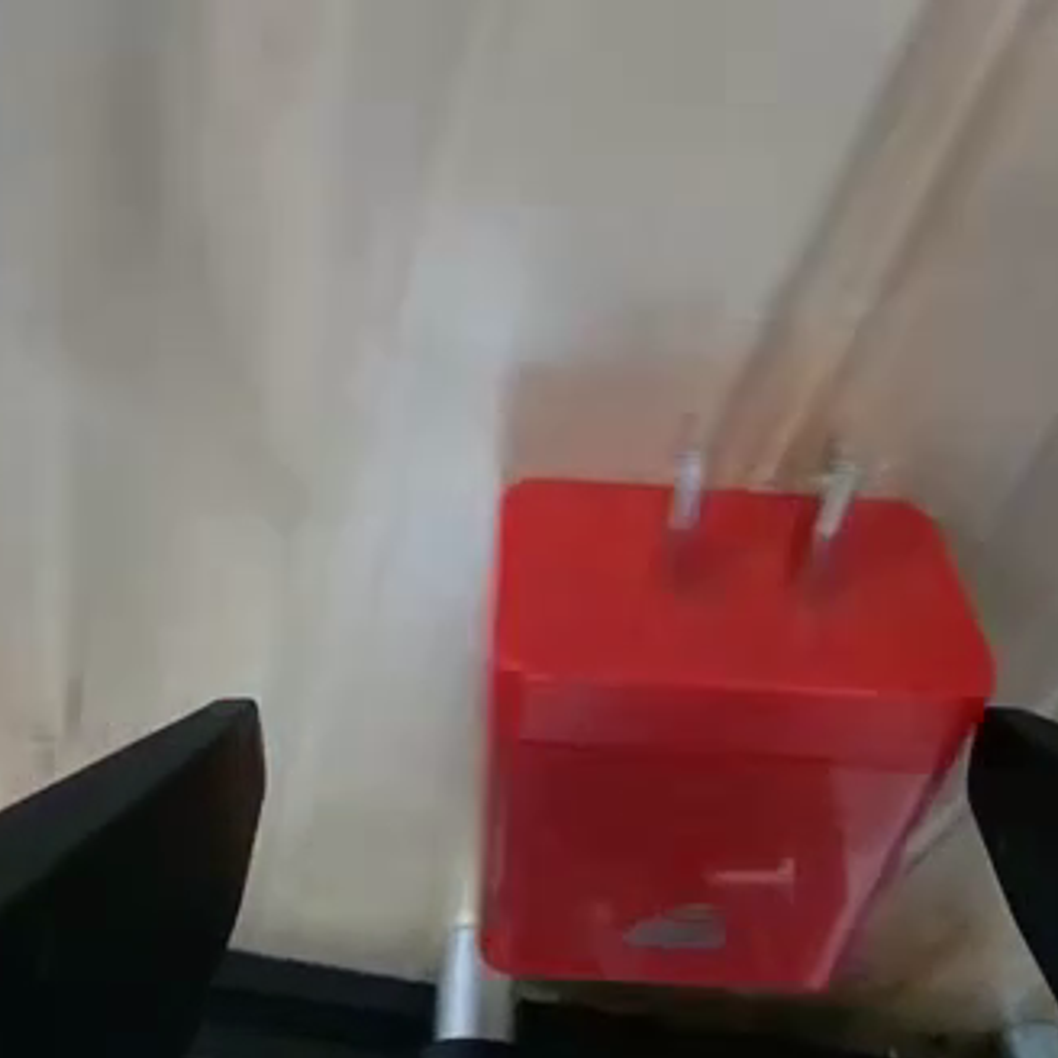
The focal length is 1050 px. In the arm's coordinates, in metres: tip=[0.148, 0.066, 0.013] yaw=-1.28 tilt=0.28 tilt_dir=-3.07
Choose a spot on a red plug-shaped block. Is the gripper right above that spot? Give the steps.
Red plug-shaped block: pixel (730, 759)
Where the gripper would land: (624, 773)
Error right in the image ≈ 0.010 m
Error up in the image ≈ 0.008 m
Image right, in the arm's axes = (cos(yaw), sin(yaw)) = (cos(-1.28), sin(-1.28)) = (0.287, -0.958)
Image up, in the arm's axes = (-sin(yaw), cos(yaw)) = (0.958, 0.287)
Move = error right * image right + error up * image up = 0.010 * (0.287, -0.958) + 0.008 * (0.958, 0.287) = (0.011, -0.007) m
Target = tip + move = (0.148, 0.066) + (0.011, -0.007) = (0.159, 0.059) m
Length of the move = sqrt(0.011^2 + (-0.007)^2) = 0.013 m
Lined up (within 0.02 m)? 0.013 < 0.02, so yes
